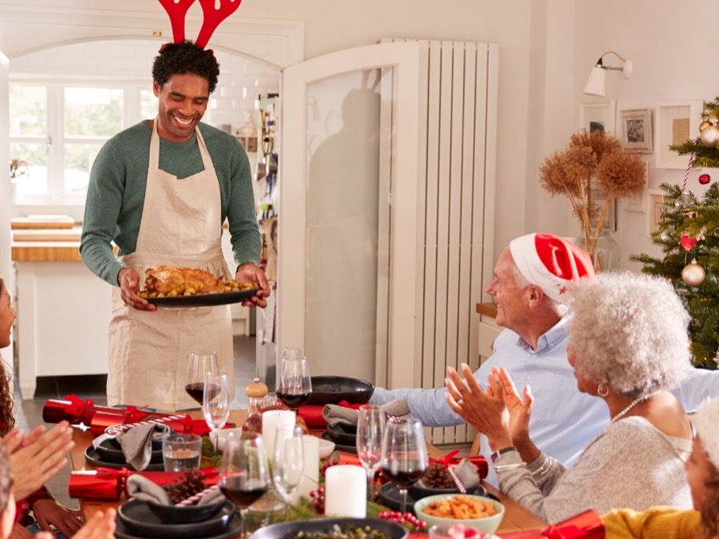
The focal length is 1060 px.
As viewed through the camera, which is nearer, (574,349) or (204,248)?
(574,349)

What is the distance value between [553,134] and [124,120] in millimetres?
5431

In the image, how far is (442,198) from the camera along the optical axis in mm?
5376

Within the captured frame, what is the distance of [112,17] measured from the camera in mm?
4911

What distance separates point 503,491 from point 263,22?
3.39m

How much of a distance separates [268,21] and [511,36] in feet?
4.21

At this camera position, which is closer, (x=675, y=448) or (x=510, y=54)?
(x=675, y=448)

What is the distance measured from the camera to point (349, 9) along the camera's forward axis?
523 centimetres

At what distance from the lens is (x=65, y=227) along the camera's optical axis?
828cm

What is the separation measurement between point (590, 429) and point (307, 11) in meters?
3.07

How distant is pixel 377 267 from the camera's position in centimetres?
543

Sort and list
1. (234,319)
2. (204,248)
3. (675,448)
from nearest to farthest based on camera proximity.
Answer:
(675,448) → (204,248) → (234,319)

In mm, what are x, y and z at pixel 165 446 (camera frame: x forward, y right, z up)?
(2291, -416, -380)

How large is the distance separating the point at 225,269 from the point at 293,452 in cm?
189

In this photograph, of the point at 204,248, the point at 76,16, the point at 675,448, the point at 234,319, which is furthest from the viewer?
the point at 234,319

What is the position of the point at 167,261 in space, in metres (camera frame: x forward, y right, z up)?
(3.58, -0.64, 0.03)

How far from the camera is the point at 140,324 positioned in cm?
351

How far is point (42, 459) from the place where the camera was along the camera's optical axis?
2080 mm

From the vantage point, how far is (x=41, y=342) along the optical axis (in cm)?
653

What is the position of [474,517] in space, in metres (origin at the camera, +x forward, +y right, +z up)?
(1.93, 0.21, -0.45)

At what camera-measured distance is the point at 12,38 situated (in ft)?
15.8

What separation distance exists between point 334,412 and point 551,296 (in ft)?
2.14

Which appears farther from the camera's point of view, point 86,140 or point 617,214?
point 86,140
